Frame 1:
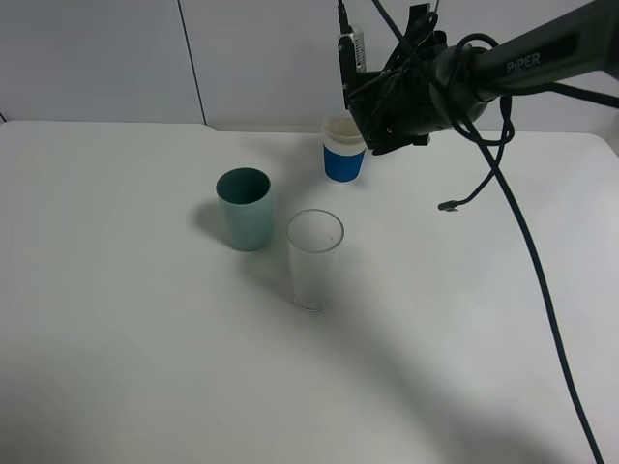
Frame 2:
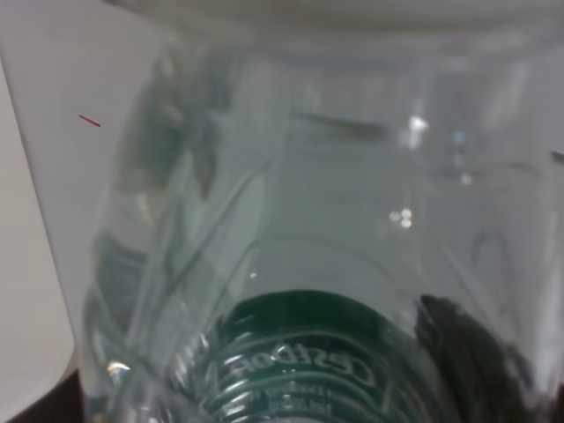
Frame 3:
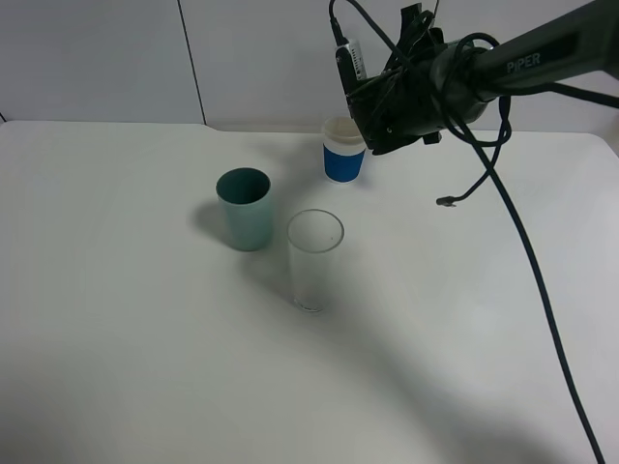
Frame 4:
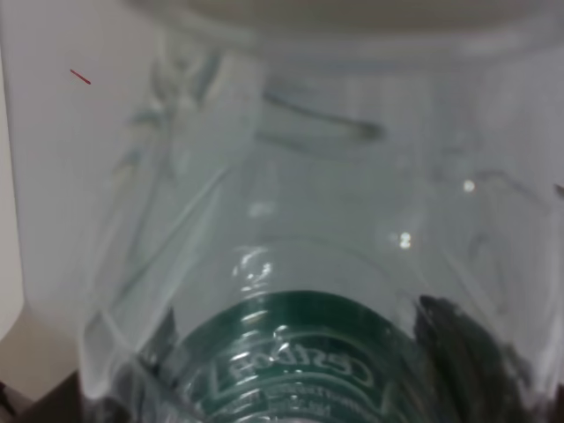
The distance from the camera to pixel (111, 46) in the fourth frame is 260 millimetres.
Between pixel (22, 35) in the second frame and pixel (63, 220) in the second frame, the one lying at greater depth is pixel (63, 220) in the second frame.
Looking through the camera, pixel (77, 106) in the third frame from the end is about 284 millimetres away.
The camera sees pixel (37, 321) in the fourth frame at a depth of 416 millimetres.
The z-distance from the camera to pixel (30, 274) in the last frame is 386 millimetres.
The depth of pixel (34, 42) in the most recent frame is 272 millimetres.
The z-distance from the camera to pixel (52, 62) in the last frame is 276 millimetres.
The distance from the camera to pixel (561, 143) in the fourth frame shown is 250 millimetres.
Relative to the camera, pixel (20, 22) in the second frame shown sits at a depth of 260 millimetres.
